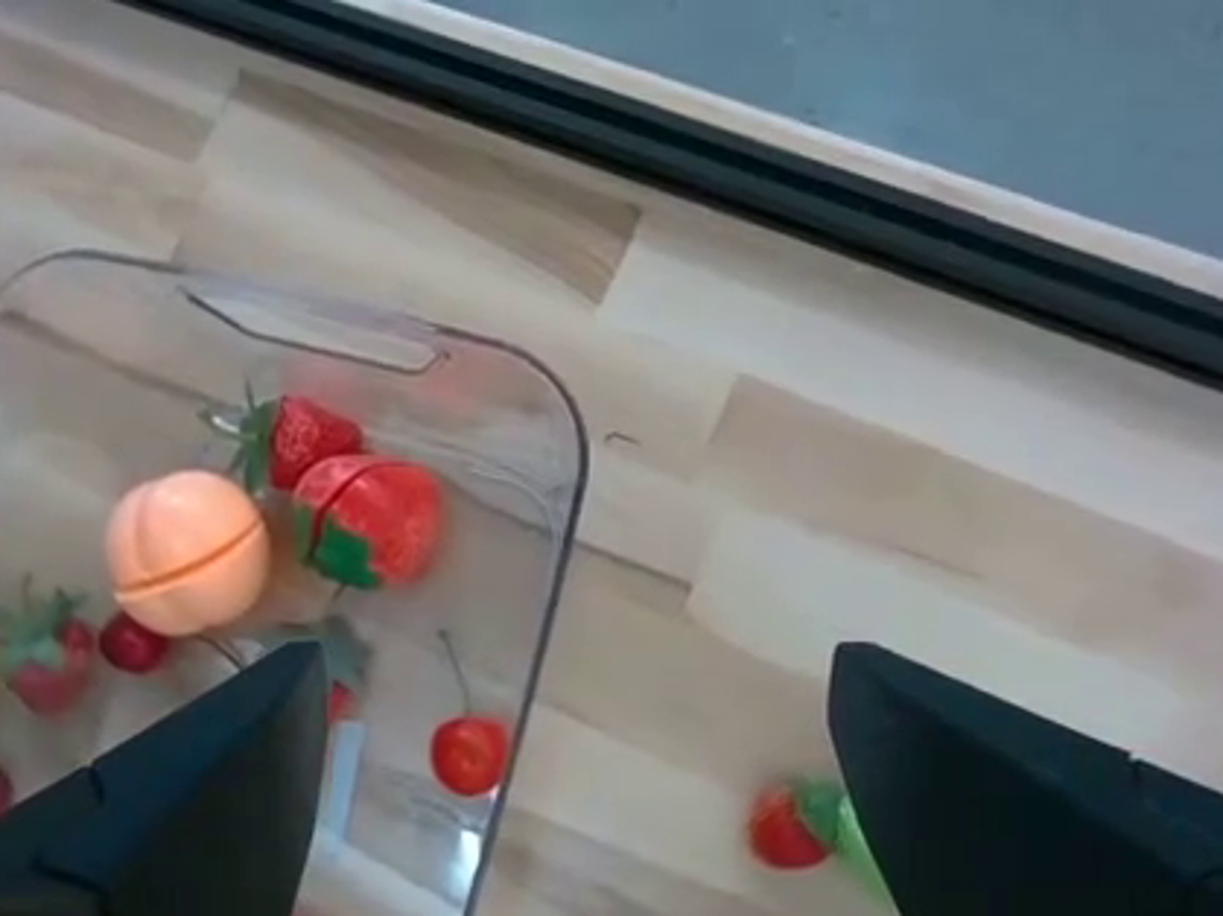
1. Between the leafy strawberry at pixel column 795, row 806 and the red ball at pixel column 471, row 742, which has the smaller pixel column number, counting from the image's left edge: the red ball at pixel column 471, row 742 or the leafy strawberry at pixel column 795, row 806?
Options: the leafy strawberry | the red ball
the red ball
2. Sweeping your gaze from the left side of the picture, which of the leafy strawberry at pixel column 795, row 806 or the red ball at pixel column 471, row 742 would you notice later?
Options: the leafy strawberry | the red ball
the leafy strawberry
